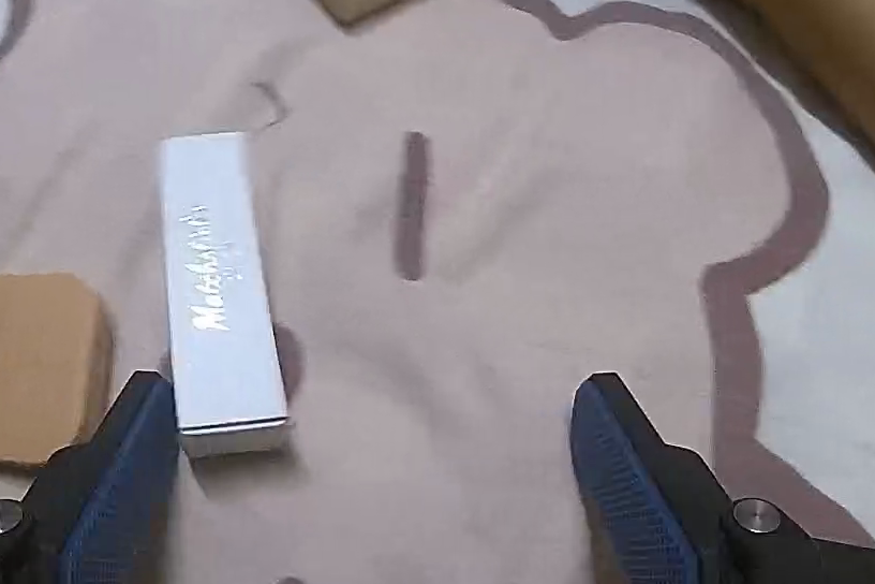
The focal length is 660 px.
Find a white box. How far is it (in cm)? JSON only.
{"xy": [226, 375], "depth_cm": 11.1}
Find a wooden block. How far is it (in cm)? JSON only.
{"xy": [6, 361], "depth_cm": 12.0}
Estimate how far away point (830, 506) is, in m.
0.104
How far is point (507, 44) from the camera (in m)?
0.182
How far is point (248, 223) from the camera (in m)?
0.129
